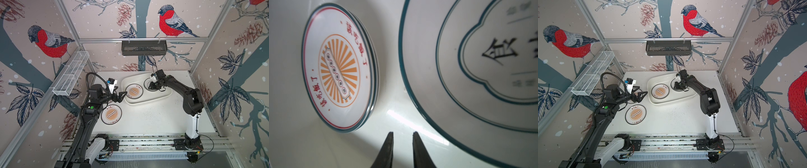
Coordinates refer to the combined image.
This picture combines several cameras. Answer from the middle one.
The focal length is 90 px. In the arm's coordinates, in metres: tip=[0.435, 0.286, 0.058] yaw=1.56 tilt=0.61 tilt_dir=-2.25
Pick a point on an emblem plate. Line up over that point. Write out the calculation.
Emblem plate: at (472, 58)
Where the gripper would land: (414, 120)
Offset right in the image ≈ 0.056 m
Offset up in the image ≈ 0.071 m
Image right, in the arm's axes = (cos(yaw), sin(yaw)) = (cos(1.56), sin(1.56)) = (0.011, 1.000)
Image up, in the arm's axes = (-sin(yaw), cos(yaw)) = (-1.000, 0.011)
Move = offset right × image right + offset up × image up = 0.056 × (0.011, 1.000) + 0.071 × (-1.000, 0.011) = (-0.070, 0.057) m
Goal = tip + move = (0.435, 0.286) + (-0.070, 0.057) = (0.365, 0.343) m
Length of the move = √((-0.070)² + 0.057²) = 0.090 m
Lined up to begin with (within 0.02 m)? 0.090 ≥ 0.02, so no
